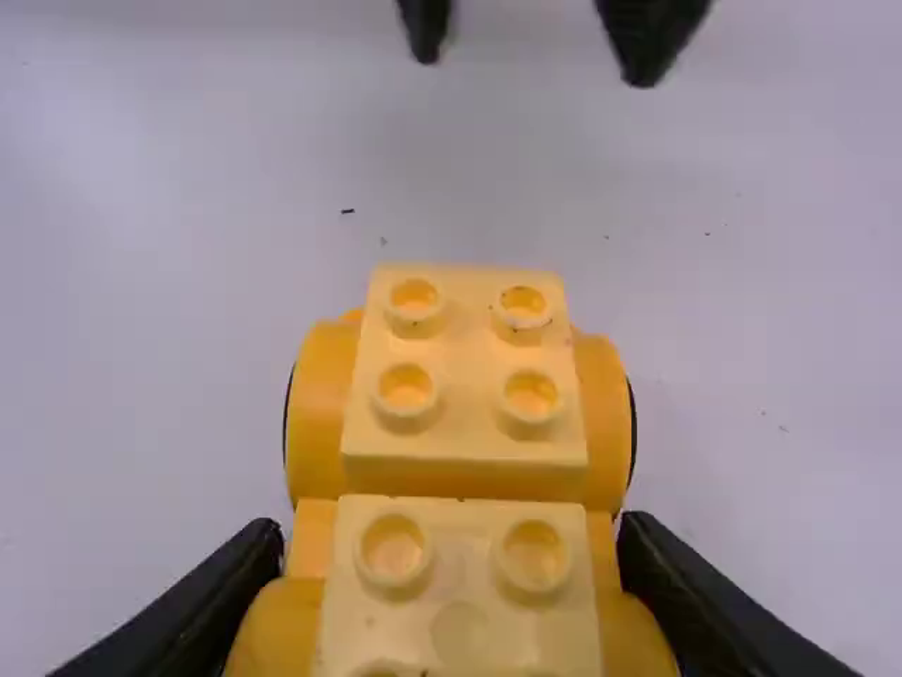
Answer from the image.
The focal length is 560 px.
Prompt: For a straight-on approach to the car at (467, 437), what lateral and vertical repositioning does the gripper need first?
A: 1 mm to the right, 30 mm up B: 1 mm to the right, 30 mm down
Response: A

